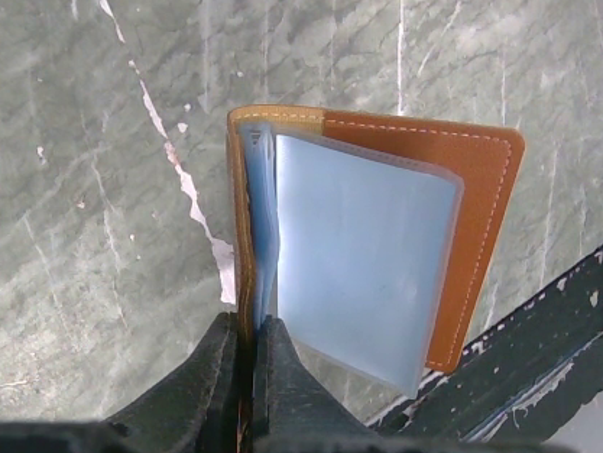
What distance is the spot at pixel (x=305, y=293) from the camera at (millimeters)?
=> 169 millimeters.
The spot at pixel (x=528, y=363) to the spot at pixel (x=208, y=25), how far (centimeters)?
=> About 30.3 centimeters apart.
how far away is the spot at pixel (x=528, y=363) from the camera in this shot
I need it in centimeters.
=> 39.0 centimeters, roughly.
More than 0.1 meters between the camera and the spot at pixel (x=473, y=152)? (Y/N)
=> Y
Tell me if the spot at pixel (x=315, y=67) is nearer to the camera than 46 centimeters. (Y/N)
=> Y
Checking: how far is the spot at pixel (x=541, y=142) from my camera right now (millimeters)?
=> The spot at pixel (x=541, y=142) sits about 361 millimeters away.
